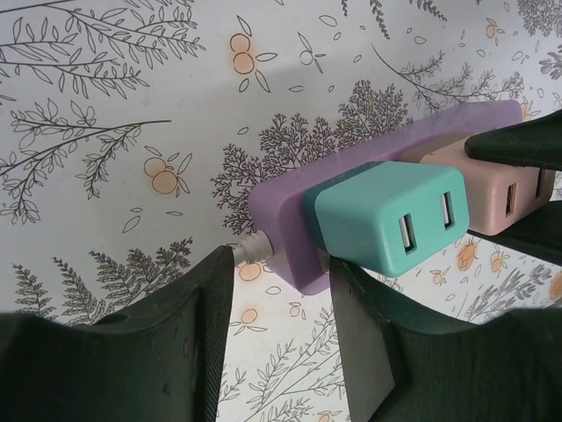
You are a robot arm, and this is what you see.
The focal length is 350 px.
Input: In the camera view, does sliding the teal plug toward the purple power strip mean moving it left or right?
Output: left
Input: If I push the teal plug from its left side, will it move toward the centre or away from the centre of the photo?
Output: away from the centre
